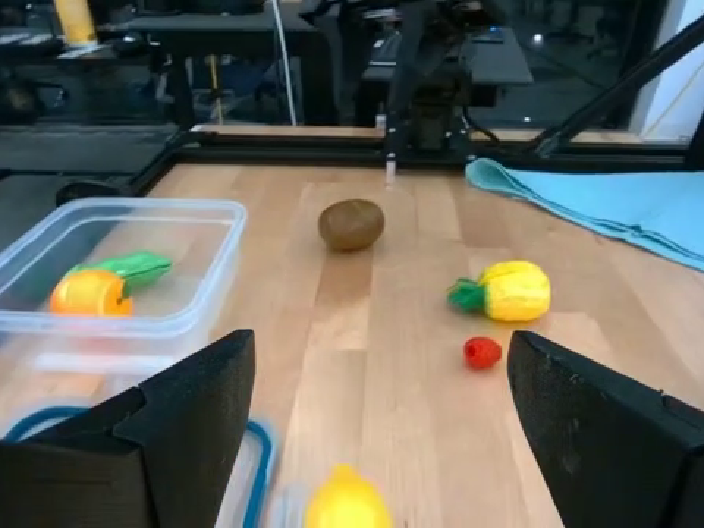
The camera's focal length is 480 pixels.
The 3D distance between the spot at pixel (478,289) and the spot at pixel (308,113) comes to 27.3 inches.
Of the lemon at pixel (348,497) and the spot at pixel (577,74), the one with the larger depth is the spot at pixel (577,74).
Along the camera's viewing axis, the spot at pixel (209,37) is 36.1 inches out.
